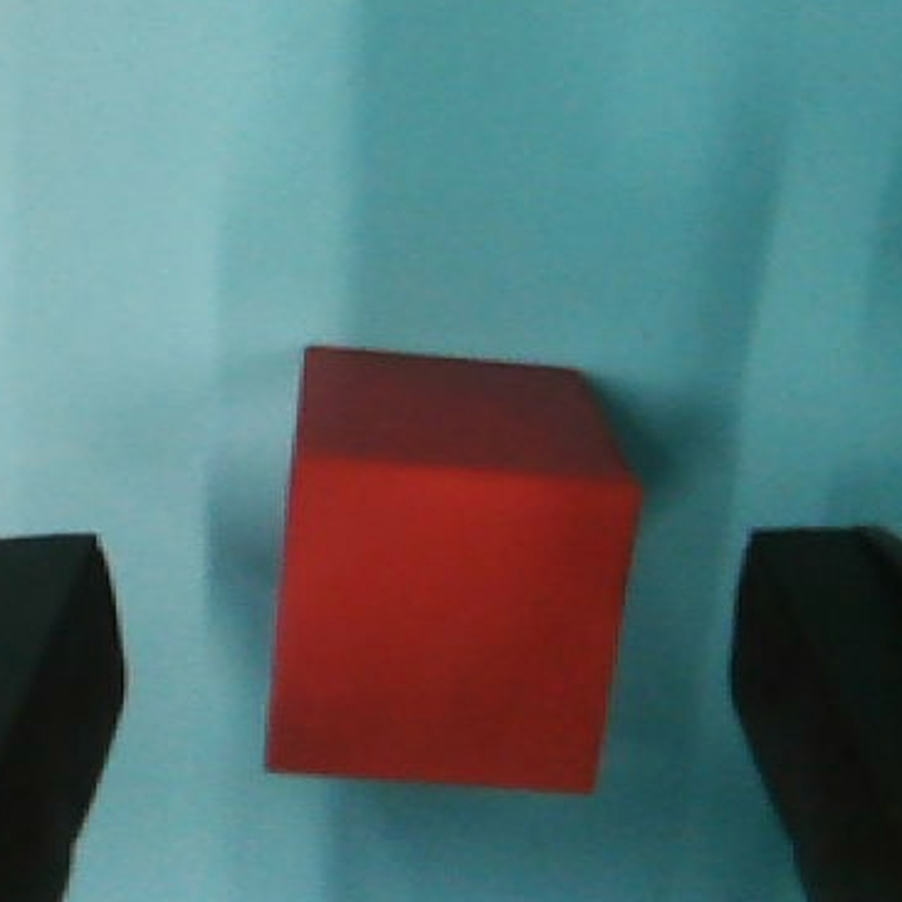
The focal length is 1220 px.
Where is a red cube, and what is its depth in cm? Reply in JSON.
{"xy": [463, 490], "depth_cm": 12.2}
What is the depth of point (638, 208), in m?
0.155
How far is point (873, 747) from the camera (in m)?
0.091
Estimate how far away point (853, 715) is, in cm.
9.5
